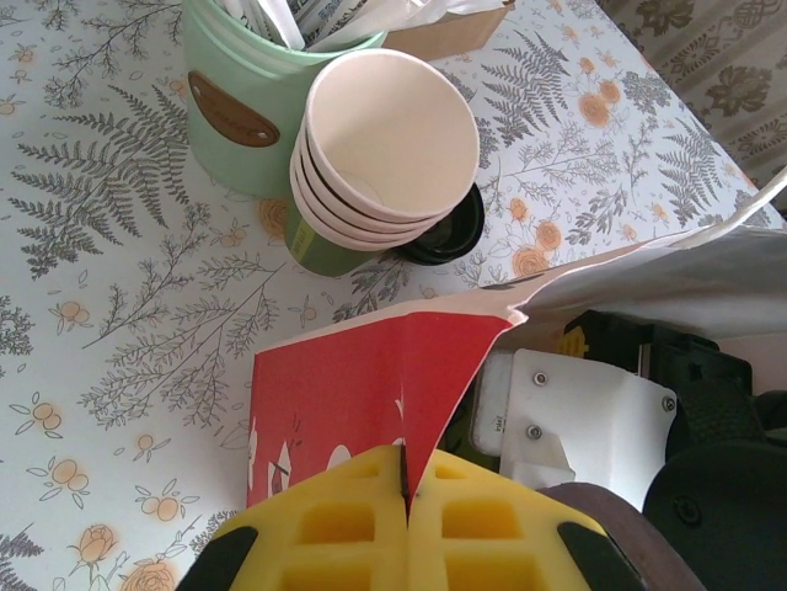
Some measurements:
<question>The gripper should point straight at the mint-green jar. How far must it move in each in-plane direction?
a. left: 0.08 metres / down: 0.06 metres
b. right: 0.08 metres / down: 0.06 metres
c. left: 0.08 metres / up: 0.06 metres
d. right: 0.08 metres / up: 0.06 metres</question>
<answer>c</answer>
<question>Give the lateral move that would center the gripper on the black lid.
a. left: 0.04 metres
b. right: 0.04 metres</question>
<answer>b</answer>
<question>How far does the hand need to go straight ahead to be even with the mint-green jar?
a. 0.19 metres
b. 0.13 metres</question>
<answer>a</answer>
